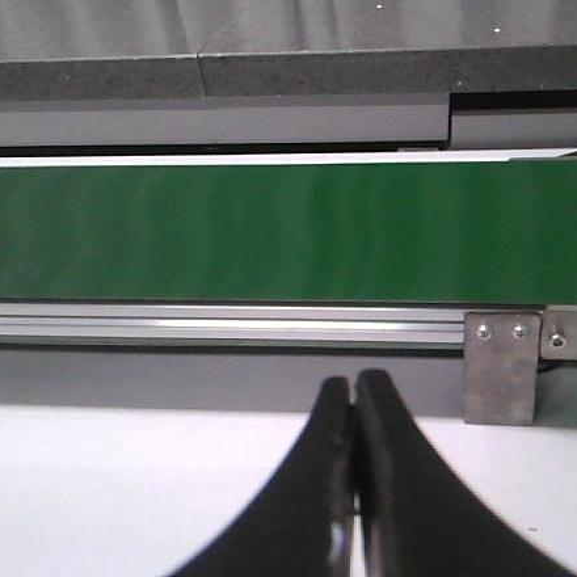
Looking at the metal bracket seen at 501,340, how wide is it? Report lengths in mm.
33
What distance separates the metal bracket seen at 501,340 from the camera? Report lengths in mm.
293
